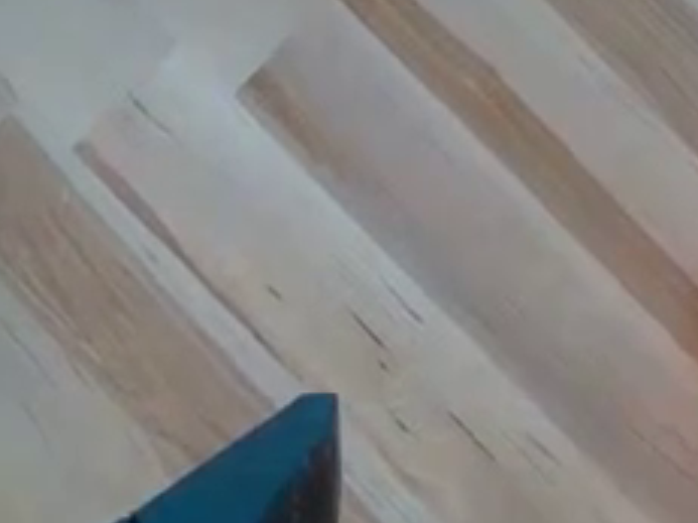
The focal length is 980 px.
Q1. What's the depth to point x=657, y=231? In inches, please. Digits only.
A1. 12

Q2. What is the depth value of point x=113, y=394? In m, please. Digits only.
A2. 0.31

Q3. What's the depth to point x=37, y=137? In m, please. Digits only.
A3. 0.31

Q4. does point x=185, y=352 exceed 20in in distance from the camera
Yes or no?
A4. No.

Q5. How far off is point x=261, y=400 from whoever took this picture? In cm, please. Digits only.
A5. 31

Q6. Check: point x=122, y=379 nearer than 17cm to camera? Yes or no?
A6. No.

